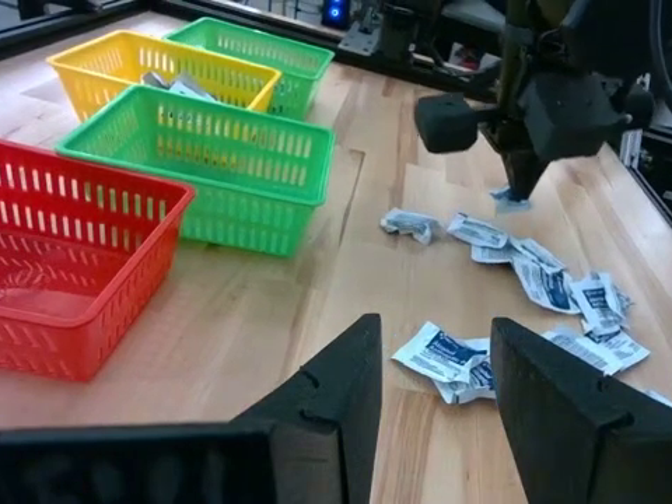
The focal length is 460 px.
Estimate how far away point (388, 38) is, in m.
0.696
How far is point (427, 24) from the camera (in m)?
0.711
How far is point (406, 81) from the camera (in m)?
0.714
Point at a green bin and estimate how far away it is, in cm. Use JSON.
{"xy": [251, 156], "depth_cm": 37.6}
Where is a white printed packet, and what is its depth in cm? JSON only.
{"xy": [475, 231], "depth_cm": 40.9}
